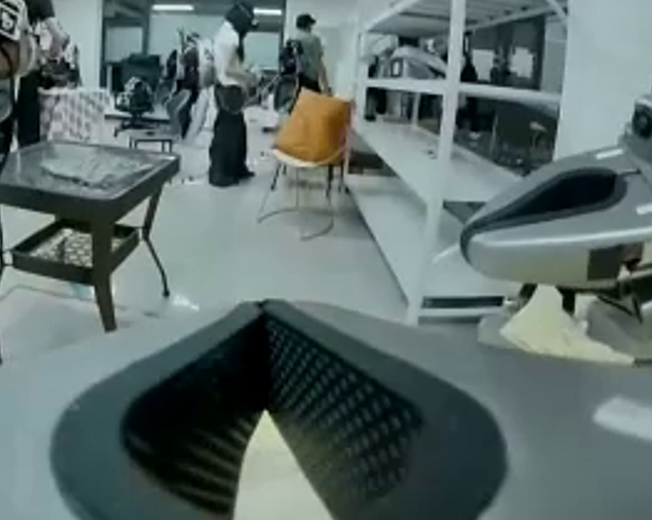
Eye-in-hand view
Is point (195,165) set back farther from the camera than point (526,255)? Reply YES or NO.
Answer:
YES
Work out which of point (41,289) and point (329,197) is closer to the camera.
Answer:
point (41,289)
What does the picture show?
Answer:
A bright indoor workspace with a dark side table, a chair with something orange-brown on it, white metal shelving and people standing in the background, seen past grey gripper parts.
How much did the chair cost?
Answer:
The photo doesn't show what the chair cost, so I can't tell.
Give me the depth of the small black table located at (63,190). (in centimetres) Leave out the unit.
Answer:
85
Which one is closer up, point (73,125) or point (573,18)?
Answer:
point (573,18)
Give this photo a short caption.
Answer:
Gripper's view of a busy workspace
